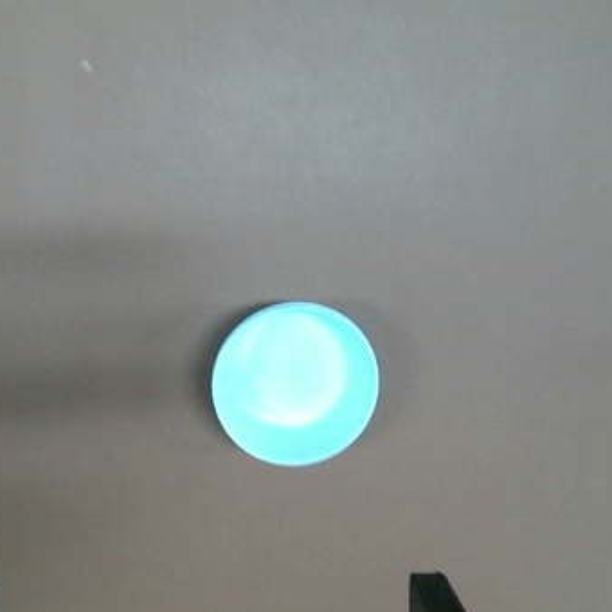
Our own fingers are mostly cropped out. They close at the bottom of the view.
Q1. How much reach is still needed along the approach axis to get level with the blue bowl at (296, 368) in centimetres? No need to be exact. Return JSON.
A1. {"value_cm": 36}

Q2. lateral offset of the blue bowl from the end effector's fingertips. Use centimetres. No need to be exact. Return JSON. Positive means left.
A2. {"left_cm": -5}

